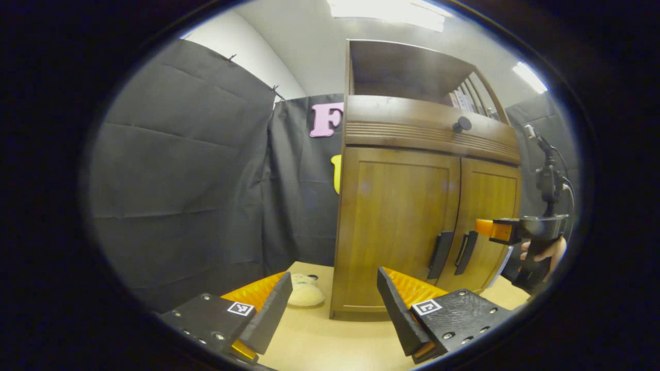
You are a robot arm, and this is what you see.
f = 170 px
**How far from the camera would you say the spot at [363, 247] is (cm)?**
31.5 cm

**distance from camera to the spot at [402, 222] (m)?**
0.300 m

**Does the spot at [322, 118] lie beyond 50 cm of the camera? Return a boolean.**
true

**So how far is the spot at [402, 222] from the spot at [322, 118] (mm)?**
1095 mm

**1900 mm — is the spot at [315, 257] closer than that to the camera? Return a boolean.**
true

